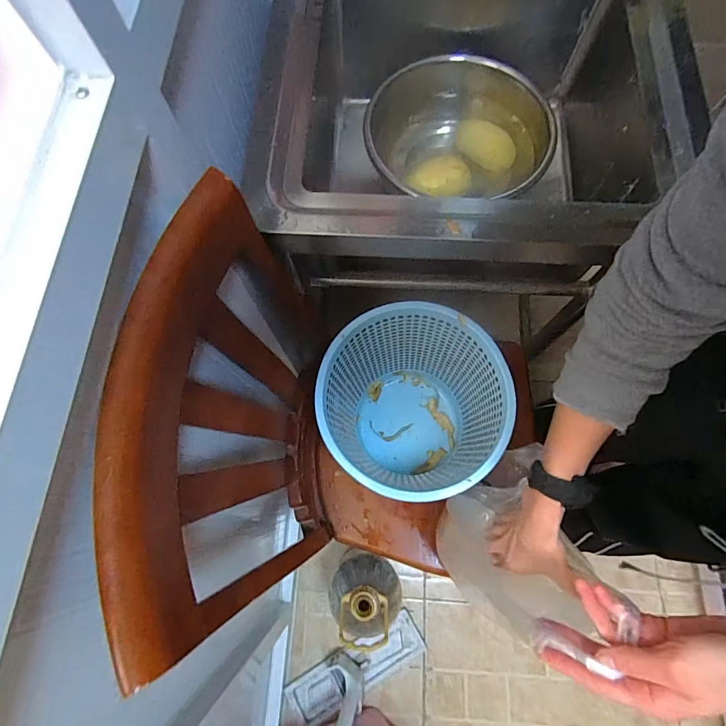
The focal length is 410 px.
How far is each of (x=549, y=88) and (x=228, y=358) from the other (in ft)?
2.795

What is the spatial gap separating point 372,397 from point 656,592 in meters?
0.939

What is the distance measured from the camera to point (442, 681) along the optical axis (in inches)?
40.03

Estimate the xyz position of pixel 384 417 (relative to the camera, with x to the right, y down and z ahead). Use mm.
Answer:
(41, 103, 779)

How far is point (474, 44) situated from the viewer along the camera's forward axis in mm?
749

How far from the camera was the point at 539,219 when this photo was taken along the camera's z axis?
0.503m

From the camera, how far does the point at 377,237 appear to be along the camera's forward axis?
1.628 ft

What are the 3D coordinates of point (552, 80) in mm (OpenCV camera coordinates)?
(384, -572, 829)

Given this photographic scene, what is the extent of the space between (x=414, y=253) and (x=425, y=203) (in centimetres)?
6.3

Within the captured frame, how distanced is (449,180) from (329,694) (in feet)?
3.871

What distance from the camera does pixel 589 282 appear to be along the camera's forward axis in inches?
27.79

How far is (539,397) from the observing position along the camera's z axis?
1.243m

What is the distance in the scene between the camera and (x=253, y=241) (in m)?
0.460

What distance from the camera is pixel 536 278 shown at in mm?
710

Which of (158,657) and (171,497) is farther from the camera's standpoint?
(171,497)

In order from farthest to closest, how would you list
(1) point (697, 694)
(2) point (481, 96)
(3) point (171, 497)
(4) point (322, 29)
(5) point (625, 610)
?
(2) point (481, 96) → (4) point (322, 29) → (3) point (171, 497) → (5) point (625, 610) → (1) point (697, 694)

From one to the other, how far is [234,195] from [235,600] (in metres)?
0.406

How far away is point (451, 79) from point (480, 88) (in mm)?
57

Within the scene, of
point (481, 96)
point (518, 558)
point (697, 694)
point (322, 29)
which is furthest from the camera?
point (481, 96)

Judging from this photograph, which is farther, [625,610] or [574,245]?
[574,245]

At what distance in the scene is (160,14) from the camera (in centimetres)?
81.7

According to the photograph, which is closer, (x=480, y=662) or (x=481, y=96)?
(x=481, y=96)

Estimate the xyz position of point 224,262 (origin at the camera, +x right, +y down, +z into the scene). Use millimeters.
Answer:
(-148, -108, 437)
